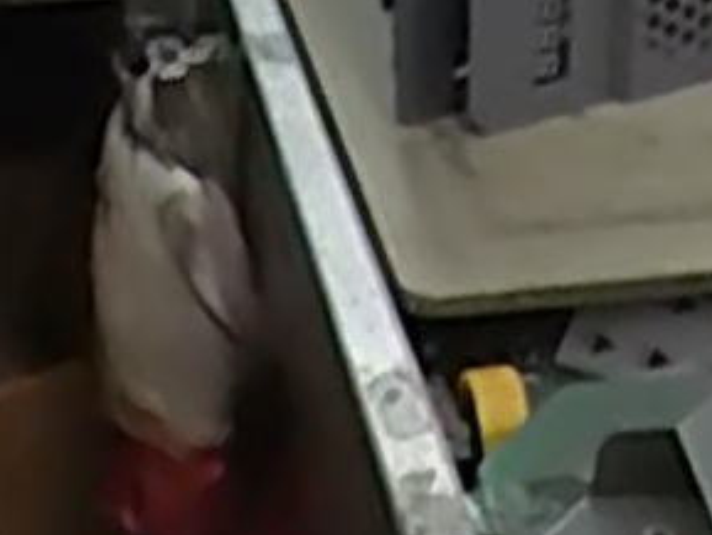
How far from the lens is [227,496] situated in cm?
101.5

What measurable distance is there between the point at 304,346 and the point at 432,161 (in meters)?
0.129

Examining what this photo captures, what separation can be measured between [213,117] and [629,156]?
0.752ft

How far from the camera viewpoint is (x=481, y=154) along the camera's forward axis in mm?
818

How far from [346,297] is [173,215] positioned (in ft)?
0.795

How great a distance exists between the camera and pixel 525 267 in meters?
0.723

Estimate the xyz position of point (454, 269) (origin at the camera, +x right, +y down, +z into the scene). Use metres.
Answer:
(0.036, 0.001, 0.724)

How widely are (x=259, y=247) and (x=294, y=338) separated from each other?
0.150 feet

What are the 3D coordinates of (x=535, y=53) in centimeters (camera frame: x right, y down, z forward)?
(7.8, -9.3, 85.5)

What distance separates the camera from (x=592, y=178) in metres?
0.792

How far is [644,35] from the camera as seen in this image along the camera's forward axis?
0.864 m

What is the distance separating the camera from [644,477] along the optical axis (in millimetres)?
314

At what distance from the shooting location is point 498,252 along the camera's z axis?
729 mm

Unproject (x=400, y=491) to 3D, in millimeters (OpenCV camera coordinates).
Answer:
(13, 67, 596)

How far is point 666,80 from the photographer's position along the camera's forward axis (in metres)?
0.888

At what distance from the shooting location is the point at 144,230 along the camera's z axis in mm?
949
